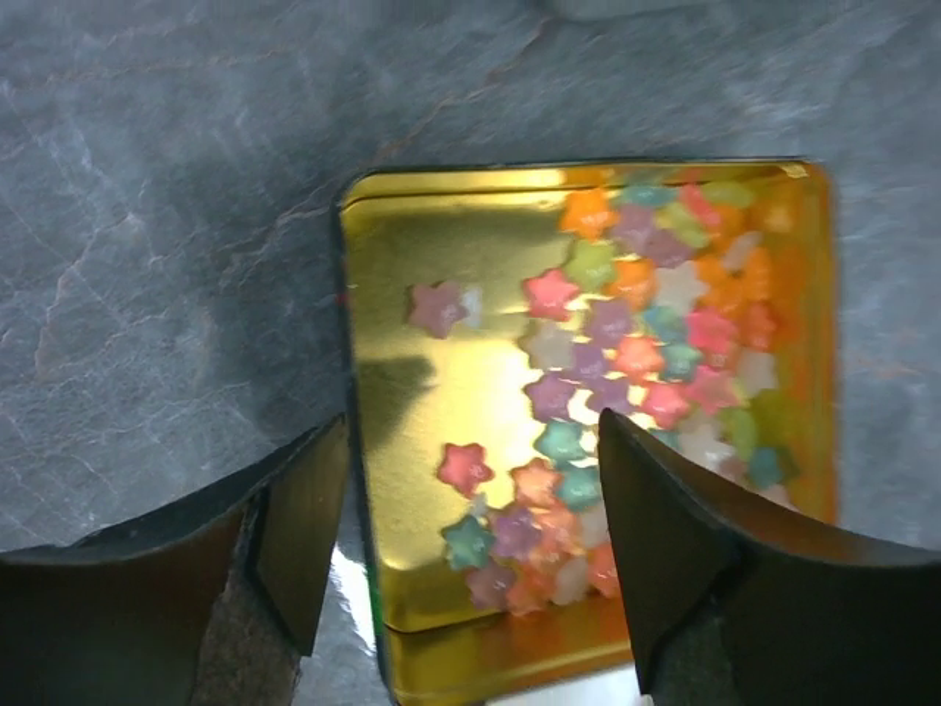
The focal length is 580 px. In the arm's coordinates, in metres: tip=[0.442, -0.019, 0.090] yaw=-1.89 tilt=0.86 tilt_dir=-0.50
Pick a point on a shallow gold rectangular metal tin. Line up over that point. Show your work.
Shallow gold rectangular metal tin: pixel (472, 227)
Spot straight below the gripper: (434, 396)
Error right in the image ~ 0.014 m
Error up in the image ~ 0.064 m
Image right, in the arm's axes = (cos(yaw), sin(yaw)) = (cos(-1.89), sin(-1.89)) = (-0.314, -0.949)
Image up, in the arm's axes = (-sin(yaw), cos(yaw)) = (0.949, -0.314)
Move = error right * image right + error up * image up = 0.014 * (-0.314, -0.949) + 0.064 * (0.949, -0.314) = (0.056, -0.033) m
Goal = tip + move = (0.442, -0.019) + (0.056, -0.033) = (0.498, -0.052) m
Distance to move = sqrt(0.056**2 + (-0.033)**2) = 0.065 m
Lined up before moving (within 0.02 m)? 0.065 >= 0.02, so no
